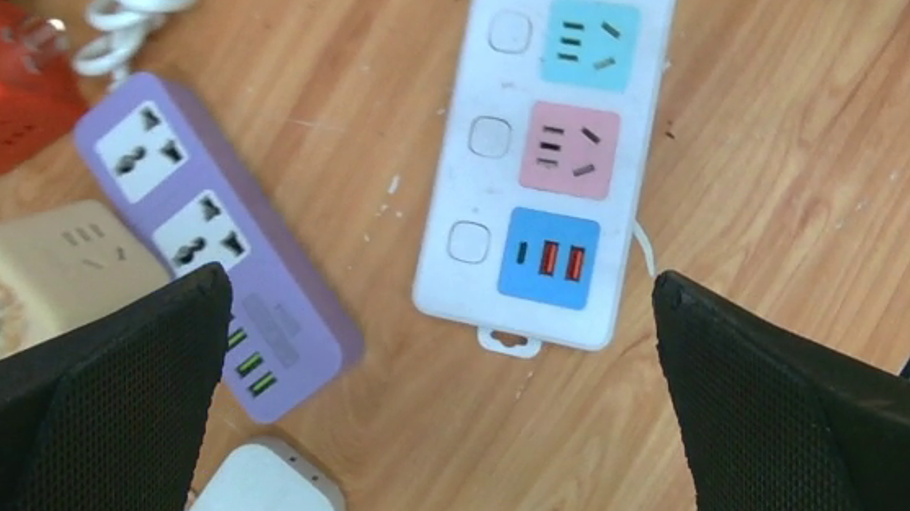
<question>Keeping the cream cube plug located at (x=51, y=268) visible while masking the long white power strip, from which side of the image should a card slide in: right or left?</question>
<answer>right</answer>
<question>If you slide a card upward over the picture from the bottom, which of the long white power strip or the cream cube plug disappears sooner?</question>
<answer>the cream cube plug</answer>
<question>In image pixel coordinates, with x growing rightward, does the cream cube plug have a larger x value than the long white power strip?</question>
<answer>no</answer>
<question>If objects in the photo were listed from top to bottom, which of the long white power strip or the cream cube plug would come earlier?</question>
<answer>the long white power strip</answer>
